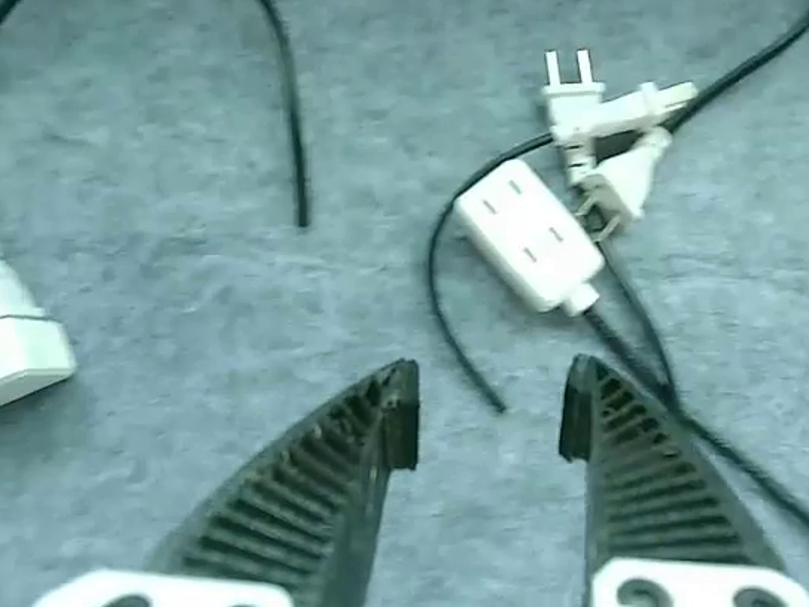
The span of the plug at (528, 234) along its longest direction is 5.8cm.
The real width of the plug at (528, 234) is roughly 3.2cm.
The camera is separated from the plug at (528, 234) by 23.1cm.
